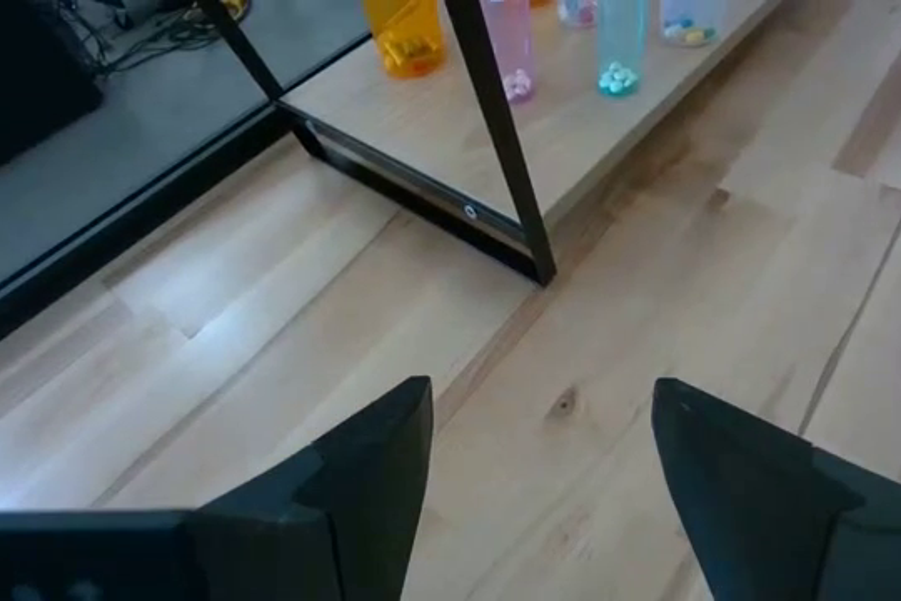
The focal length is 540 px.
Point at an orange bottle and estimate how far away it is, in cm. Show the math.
Location: (414, 47)
Edge pixels: (376, 40), (440, 30)
Size in the image = √((440 − 376)² + (40 − 30)²) = 65 px
Physical size ≈ 3.7 cm
Distance from the camera = focal length × physical size / size in the image = 540 × 3.7 / 65 = 30.7 cm
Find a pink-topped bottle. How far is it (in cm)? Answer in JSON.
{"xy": [514, 52], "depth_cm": 27.1}
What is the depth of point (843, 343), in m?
0.23
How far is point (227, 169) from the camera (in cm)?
36.6
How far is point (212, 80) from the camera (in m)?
2.06
